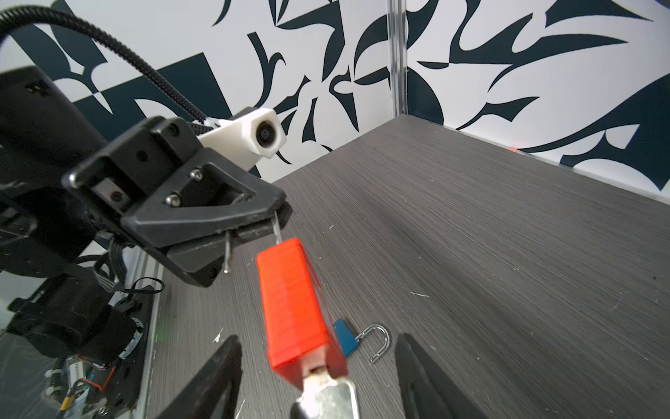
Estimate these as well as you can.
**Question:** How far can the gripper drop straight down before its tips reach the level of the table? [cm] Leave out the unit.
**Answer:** 20.9

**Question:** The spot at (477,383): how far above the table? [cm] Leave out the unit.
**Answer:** 0.0

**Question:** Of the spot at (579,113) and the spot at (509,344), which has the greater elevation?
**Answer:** spot at (579,113)

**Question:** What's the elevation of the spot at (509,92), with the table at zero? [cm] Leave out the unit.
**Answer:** 7.5

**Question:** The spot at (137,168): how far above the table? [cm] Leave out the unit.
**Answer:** 26.3

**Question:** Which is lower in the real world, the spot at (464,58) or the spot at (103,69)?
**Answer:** spot at (464,58)

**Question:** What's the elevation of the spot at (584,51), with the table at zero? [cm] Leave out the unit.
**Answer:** 14.4

